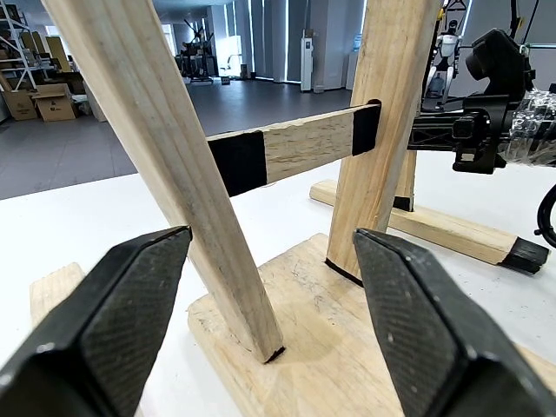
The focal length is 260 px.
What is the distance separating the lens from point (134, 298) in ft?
0.208

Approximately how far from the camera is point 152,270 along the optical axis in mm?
72

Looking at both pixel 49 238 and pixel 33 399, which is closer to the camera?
pixel 33 399

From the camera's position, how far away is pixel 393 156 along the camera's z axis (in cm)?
16.0

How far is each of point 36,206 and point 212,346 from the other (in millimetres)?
355

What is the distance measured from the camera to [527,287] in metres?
0.229

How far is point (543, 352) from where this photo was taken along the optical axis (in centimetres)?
17.7

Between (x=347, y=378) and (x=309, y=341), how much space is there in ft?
0.088

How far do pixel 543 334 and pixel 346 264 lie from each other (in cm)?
15.0

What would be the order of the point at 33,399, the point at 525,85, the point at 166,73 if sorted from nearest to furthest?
the point at 33,399, the point at 166,73, the point at 525,85

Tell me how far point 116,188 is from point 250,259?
365 millimetres

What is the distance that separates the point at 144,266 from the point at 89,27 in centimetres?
6.4

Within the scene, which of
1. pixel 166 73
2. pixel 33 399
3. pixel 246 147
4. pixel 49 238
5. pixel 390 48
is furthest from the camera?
pixel 49 238

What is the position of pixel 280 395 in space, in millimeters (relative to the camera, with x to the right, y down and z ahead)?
(1, 86, 131)

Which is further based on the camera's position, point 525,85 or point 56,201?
point 56,201

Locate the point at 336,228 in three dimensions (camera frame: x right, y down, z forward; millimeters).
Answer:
(44, 4, 196)

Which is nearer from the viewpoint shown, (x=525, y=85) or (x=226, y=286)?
(x=226, y=286)

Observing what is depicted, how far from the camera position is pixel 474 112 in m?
0.215

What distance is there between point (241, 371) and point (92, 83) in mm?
142

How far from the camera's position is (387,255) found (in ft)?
0.243

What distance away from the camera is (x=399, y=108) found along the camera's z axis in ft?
0.485

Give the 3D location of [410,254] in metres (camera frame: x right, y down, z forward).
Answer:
(0.035, 0.008, 0.069)

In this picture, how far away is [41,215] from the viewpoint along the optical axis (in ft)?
1.083
